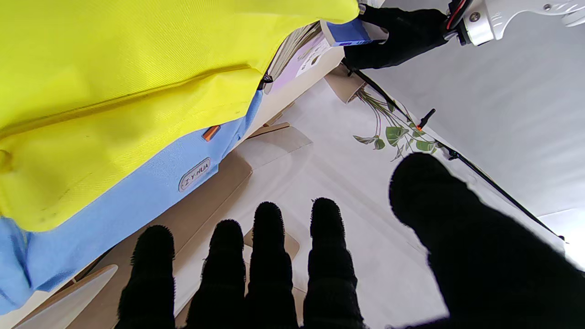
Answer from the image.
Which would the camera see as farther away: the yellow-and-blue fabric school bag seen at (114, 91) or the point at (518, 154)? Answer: the point at (518, 154)
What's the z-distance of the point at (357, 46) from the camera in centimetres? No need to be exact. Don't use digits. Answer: forty-three centimetres
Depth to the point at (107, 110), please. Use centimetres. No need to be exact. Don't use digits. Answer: fourteen centimetres
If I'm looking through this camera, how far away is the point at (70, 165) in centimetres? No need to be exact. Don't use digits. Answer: thirteen centimetres
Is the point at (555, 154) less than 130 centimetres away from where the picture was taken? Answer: yes
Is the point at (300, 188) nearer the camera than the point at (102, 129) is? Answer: no
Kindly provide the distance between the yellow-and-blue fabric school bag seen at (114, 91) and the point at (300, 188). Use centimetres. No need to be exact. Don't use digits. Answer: fifty-nine centimetres
